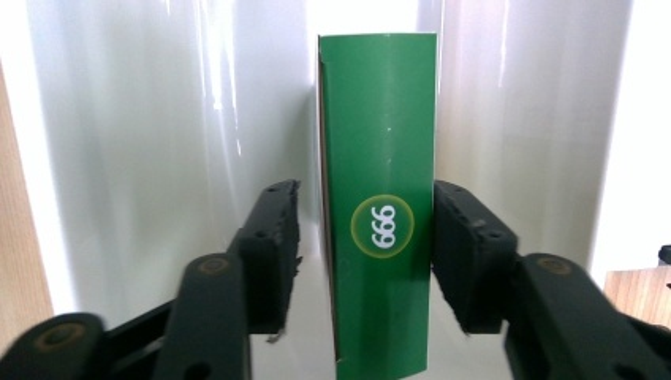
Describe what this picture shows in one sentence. A black two-fingered gripper is positioned around a narrow green box with a round 999 logo, inside a shiny white container on a wood-look surface.
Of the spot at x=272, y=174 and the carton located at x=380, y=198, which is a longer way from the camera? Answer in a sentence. Measured from the camera, the farther of the spot at x=272, y=174 and the carton located at x=380, y=198 is the spot at x=272, y=174.
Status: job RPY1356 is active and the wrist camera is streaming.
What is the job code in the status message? RPY1356
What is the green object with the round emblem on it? A narrow cardboard box
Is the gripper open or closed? Partly open, around the box
